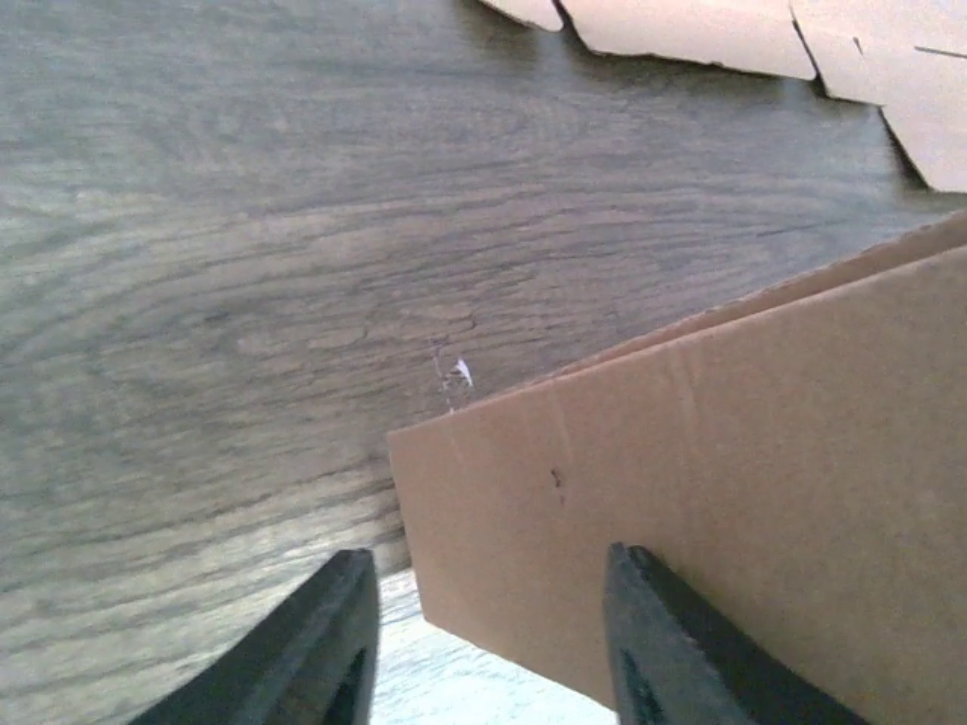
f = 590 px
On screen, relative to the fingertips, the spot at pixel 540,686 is lower.
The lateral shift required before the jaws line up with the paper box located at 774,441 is 3.5cm to the right.
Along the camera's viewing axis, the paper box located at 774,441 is 7.3cm out.
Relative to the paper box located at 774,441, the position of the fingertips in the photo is lower.
